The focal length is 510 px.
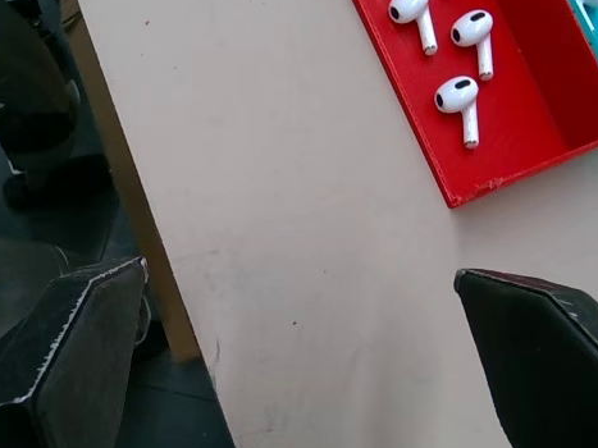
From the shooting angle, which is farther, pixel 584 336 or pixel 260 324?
pixel 260 324

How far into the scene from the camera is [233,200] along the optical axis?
0.650 ft

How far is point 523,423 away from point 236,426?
4.60 inches

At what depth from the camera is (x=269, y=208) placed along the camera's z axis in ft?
0.660

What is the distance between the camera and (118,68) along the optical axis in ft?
0.657

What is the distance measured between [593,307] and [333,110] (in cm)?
16.0

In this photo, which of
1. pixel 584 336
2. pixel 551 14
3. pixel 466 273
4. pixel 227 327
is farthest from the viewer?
pixel 551 14

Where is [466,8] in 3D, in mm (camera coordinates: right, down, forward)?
(79, -102, 248)

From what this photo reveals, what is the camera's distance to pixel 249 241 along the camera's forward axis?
19.6 centimetres

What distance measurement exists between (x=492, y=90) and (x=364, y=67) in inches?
2.43

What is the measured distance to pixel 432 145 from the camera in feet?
0.743

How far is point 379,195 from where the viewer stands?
0.215m

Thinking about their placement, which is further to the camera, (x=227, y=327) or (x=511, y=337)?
(x=227, y=327)

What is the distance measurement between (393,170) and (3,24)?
0.405 meters

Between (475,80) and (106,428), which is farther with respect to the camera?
(475,80)

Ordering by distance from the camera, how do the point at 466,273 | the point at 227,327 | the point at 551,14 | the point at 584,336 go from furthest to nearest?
the point at 551,14
the point at 227,327
the point at 466,273
the point at 584,336

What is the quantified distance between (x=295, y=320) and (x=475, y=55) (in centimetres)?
15.1

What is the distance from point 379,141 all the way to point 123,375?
0.530 feet

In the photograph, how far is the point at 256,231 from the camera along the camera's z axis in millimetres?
197

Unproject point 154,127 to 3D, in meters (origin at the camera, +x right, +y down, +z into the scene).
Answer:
(-0.057, -0.038, 0.198)

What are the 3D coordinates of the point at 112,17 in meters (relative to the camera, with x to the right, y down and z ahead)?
(-0.076, -0.084, 0.205)

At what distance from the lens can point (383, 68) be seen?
0.231 metres

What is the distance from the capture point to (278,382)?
0.606 ft
